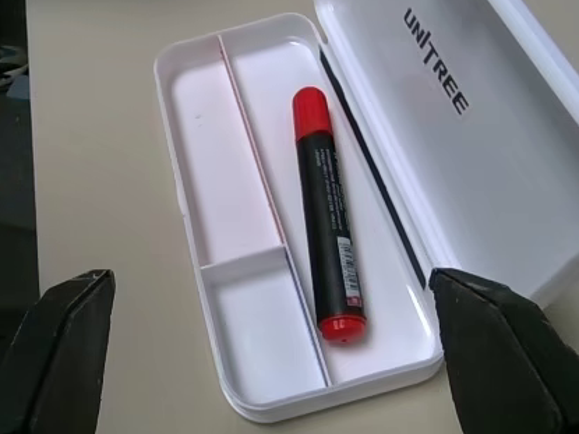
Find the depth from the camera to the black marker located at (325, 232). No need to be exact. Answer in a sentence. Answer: Measured from the camera, the black marker located at (325, 232) is 0.22 m away.
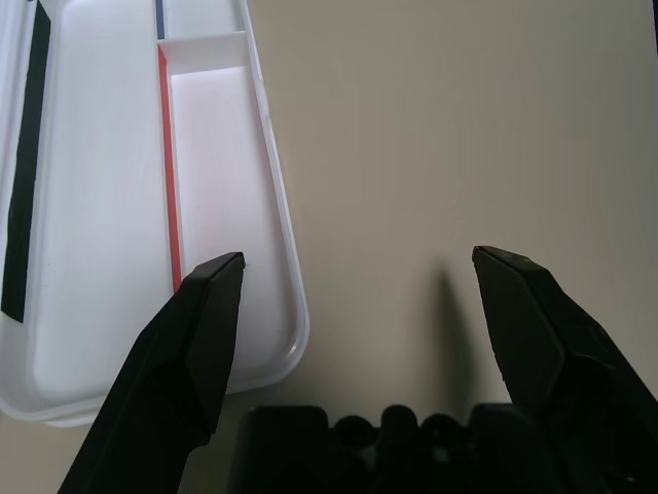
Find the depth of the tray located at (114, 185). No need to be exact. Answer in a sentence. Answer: Measured from the camera, the tray located at (114, 185) is 0.14 m away.
